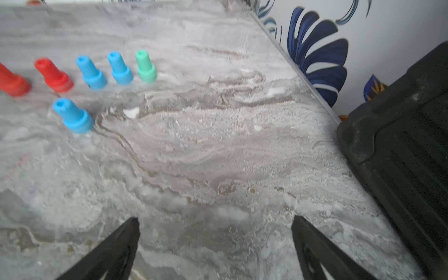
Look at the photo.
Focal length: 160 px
Which way along the image's horizontal axis does the small blue plastic stamp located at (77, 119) need to go to meet the green cap located at (147, 69)? Reply with left or right.
right
Which direction on screen, down or up, brings the green cap located at (147, 69) to the small blue plastic stamp?
down
Check this for me: is the small blue plastic stamp narrower than 1 centimeter? Yes or no?
no
